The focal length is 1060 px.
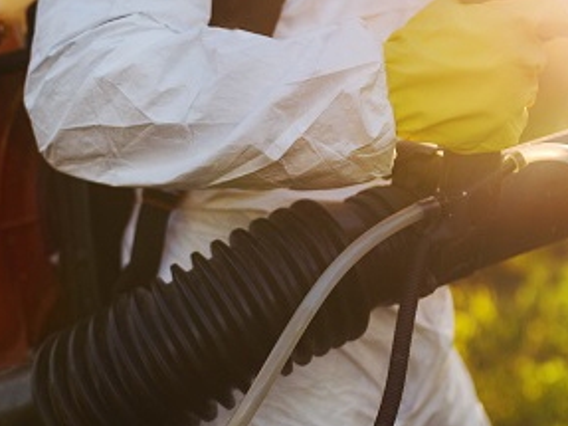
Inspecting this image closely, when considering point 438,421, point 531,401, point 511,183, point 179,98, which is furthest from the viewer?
point 531,401

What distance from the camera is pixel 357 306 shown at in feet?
4.36

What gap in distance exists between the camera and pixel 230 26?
1.40 metres

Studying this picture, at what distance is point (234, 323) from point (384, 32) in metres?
0.53

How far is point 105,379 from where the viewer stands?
4.36 ft

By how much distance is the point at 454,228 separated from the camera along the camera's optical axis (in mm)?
1272

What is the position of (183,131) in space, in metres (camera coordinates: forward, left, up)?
(1.14, 0.11, 0.09)

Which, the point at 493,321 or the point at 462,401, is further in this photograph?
the point at 493,321

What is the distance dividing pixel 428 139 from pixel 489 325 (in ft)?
13.2

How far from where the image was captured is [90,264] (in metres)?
1.59

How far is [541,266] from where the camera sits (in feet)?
19.0

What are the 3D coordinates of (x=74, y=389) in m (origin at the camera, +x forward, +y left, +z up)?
(1.36, 0.26, -0.22)

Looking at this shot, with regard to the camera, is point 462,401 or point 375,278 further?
point 462,401

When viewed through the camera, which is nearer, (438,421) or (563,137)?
(563,137)

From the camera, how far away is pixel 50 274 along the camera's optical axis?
1.71 meters

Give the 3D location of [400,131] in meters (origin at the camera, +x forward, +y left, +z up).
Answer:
(1.19, -0.13, 0.09)

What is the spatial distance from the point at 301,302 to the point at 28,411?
1.35ft

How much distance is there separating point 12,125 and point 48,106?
0.48 m

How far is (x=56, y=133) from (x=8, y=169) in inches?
19.4

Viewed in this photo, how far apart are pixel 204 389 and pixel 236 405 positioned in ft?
0.25

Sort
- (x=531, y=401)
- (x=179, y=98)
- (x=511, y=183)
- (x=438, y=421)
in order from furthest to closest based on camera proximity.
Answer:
(x=531, y=401)
(x=438, y=421)
(x=511, y=183)
(x=179, y=98)

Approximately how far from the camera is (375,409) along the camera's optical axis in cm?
157

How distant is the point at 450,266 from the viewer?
53.3 inches
